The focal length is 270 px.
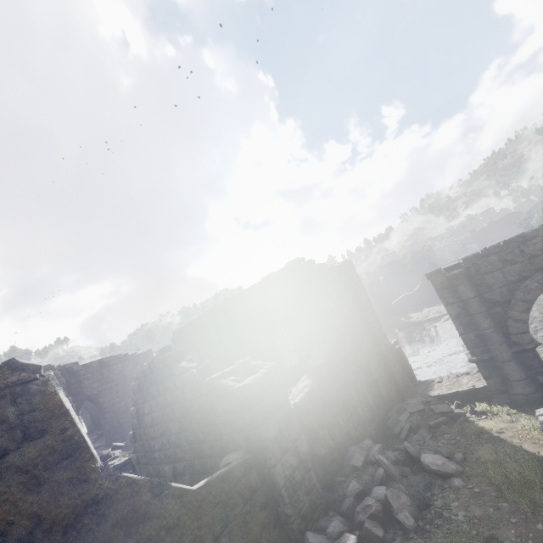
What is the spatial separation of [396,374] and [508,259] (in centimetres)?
714

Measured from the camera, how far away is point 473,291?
1067 cm

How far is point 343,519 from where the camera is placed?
6.15 m

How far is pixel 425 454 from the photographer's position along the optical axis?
7.50 m

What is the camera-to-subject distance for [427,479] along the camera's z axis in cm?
695

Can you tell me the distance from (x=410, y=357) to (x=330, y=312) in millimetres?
25554

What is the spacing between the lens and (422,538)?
5.43m

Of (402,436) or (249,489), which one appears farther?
(402,436)

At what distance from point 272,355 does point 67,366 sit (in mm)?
15525

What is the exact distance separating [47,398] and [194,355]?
2004 centimetres

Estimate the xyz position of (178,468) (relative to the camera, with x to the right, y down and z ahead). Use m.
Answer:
(-2.97, 6.30, 8.67)

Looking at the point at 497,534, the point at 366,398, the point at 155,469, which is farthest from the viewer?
the point at 366,398

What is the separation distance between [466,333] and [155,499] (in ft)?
38.7

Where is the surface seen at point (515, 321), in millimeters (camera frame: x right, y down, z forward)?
(9083, 1880, 10109)

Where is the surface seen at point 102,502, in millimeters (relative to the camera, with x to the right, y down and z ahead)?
(-2496, 3410, 4004)

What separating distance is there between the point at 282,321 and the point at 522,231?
8367 cm

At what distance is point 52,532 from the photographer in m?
3.57

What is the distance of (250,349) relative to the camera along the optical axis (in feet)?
63.9

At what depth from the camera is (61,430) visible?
159 inches

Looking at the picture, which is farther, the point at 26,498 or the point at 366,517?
the point at 366,517

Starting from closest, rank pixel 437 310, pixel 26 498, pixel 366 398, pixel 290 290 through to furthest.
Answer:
1. pixel 26 498
2. pixel 366 398
3. pixel 290 290
4. pixel 437 310

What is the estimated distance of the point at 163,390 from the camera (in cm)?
892

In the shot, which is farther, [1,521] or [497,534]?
[497,534]
